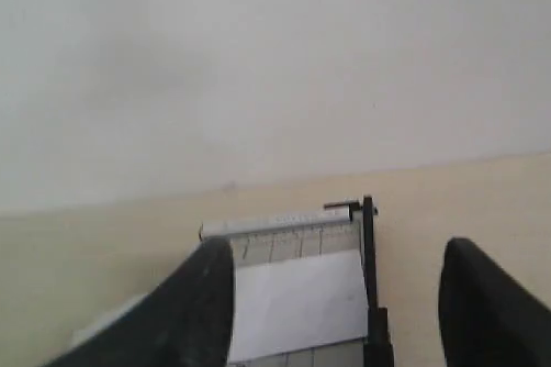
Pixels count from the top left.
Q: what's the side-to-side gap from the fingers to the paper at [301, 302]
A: Left by 1.1in.
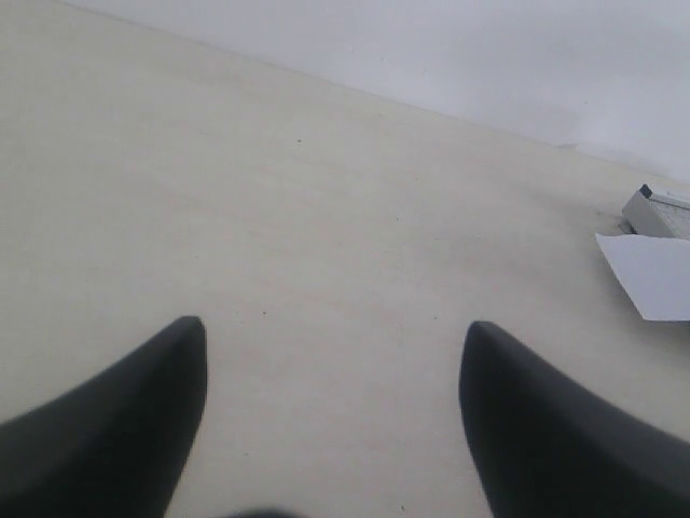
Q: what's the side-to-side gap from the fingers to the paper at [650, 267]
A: Right by 11.3in.
